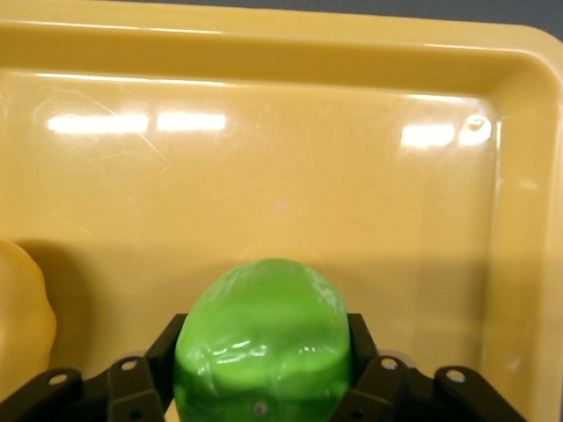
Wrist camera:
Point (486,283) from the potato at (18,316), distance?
23.4 centimetres.
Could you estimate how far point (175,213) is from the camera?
18.7 centimetres.
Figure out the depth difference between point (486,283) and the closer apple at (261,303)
5.6 centimetres.
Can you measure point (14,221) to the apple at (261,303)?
15.3 centimetres.
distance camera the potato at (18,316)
14.7 centimetres.
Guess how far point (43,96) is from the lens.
18.4 centimetres.
